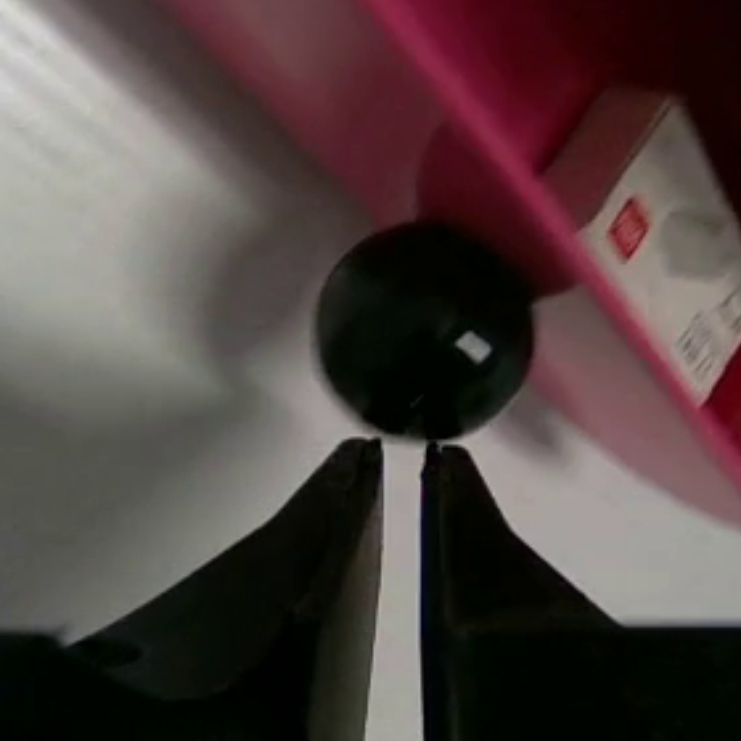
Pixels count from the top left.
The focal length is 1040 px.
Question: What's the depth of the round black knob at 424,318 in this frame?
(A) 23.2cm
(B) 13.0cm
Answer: (B)

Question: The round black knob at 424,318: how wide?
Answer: 2.9cm

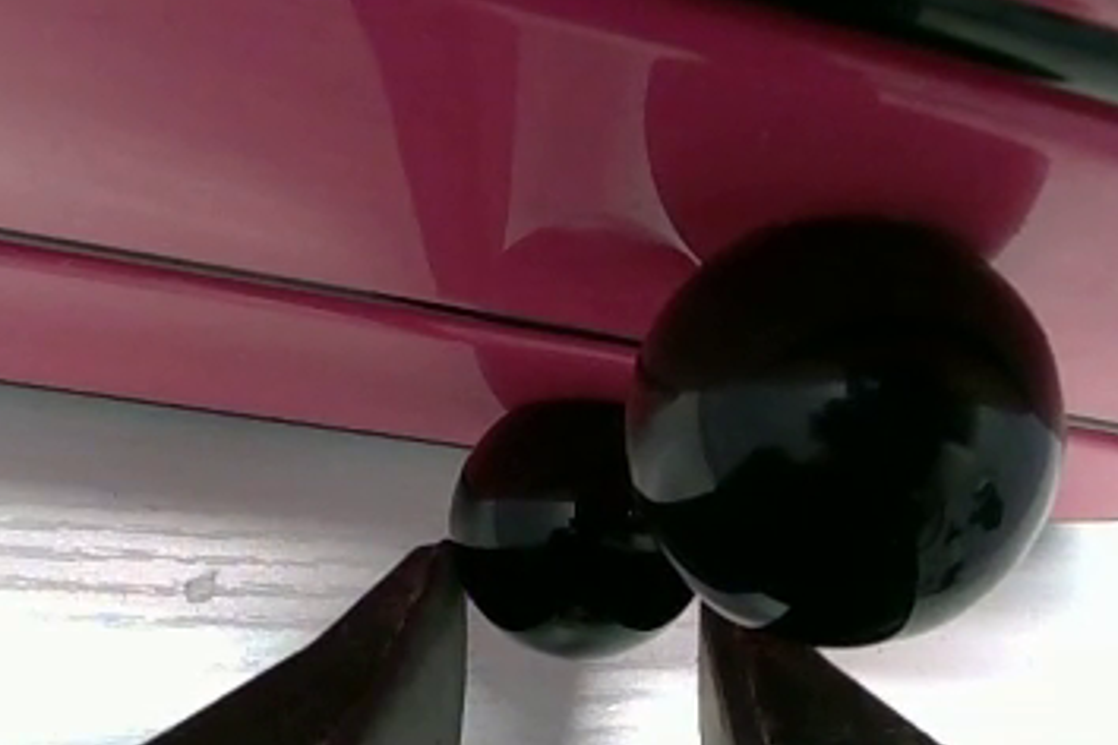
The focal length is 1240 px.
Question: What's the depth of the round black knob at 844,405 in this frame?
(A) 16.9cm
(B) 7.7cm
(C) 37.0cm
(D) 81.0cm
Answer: (B)

